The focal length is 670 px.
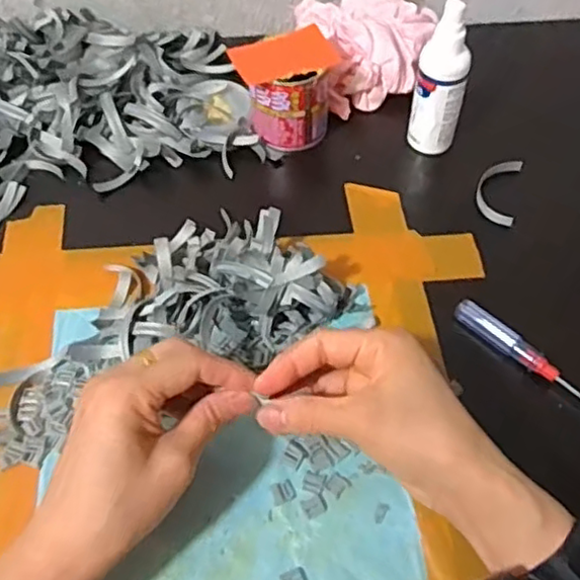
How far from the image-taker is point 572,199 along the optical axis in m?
0.65

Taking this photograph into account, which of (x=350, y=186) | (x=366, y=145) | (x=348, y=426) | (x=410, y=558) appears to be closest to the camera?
(x=348, y=426)

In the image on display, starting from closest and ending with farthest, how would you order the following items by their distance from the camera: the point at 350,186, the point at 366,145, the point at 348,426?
the point at 348,426 → the point at 350,186 → the point at 366,145

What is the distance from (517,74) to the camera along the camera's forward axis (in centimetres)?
66.1

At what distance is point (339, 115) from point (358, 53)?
56mm

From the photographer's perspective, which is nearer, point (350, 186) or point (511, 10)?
point (350, 186)

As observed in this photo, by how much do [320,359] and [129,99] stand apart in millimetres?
326

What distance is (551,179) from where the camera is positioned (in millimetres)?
655

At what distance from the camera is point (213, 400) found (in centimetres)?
36.9

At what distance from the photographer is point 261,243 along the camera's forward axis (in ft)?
1.58

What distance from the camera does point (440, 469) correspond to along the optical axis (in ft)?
1.09

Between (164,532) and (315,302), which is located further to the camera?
(315,302)

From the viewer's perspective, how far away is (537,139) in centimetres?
66.0

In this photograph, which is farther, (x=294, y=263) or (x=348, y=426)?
(x=294, y=263)

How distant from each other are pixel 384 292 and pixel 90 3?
39.3cm

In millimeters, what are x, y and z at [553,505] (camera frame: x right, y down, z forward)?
(130, 106, 320)

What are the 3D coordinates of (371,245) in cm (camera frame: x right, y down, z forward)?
(6.3, -3.4, 50.5)

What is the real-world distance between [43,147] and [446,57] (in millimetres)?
332

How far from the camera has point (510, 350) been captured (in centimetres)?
44.7

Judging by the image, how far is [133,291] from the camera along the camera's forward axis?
485mm

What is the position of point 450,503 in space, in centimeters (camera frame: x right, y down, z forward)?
(8.2, 10.8, 33.3)

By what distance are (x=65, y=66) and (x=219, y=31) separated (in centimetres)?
16.1

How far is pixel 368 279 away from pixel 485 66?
0.31 meters
